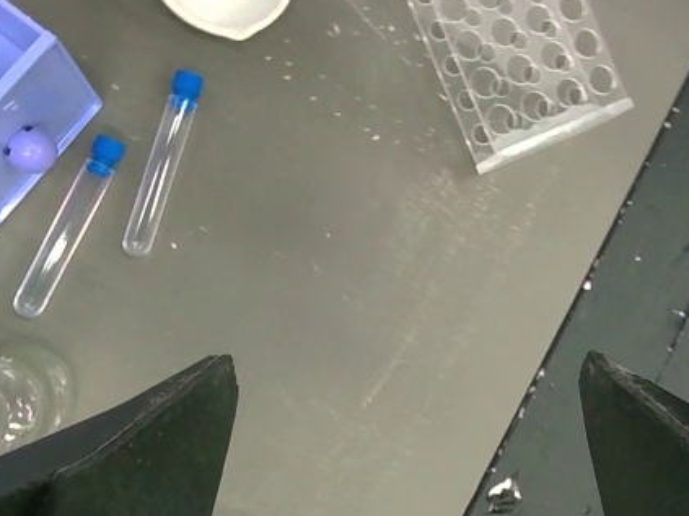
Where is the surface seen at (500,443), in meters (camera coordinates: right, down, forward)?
(0.082, 0.098, 0.324)

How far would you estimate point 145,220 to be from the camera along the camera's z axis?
0.309 meters

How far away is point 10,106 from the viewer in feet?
0.803

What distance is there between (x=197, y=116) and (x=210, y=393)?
209 mm

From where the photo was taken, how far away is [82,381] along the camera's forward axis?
0.302 m

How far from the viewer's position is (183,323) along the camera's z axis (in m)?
0.308

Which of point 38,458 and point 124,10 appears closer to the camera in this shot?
point 38,458

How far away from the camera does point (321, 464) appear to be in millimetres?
312

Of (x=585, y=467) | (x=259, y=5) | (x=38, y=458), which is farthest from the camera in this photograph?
(x=585, y=467)

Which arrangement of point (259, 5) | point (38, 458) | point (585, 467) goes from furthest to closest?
point (585, 467) > point (259, 5) > point (38, 458)

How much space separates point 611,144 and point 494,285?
0.339 feet

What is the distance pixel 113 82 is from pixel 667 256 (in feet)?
0.979

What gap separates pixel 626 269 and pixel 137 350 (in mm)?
255

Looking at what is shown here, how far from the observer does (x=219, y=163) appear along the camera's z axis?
0.315 metres

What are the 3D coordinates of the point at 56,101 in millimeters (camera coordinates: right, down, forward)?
(-117, -63, 273)

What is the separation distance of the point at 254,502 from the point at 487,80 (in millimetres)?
241

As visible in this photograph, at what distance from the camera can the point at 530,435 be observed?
12.75 inches

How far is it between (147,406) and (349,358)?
210 mm

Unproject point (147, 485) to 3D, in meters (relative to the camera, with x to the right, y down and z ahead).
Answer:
(-0.031, 0.036, 0.102)

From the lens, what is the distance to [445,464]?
0.319m

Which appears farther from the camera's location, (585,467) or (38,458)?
(585,467)

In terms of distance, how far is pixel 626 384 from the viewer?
0.113 metres

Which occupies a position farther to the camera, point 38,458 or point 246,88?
point 246,88
